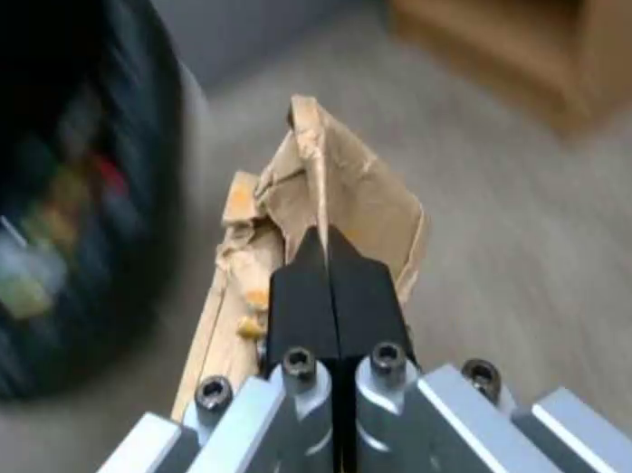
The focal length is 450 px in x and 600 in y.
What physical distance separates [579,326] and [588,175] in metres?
0.20

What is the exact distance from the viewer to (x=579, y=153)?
0.62m

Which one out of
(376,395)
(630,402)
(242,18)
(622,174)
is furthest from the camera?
(242,18)

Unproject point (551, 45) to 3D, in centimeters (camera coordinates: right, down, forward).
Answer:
(34.5, -21.2, 66.7)

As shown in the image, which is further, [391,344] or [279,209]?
[279,209]

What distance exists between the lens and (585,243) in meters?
0.52

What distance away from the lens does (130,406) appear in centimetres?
43.1

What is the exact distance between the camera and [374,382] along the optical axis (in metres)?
0.09

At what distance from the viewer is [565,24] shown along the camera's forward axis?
27.70 inches

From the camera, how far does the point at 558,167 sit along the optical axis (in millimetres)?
602

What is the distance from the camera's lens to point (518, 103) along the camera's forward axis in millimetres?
685

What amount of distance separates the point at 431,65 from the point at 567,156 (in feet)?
0.89

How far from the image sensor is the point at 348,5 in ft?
3.13

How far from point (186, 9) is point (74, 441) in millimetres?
541

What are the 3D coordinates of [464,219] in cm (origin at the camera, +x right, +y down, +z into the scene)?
(17.8, -1.6, 55.7)

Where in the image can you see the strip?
(349, 190)

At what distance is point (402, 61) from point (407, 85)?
0.07 metres

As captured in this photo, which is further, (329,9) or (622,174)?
(329,9)
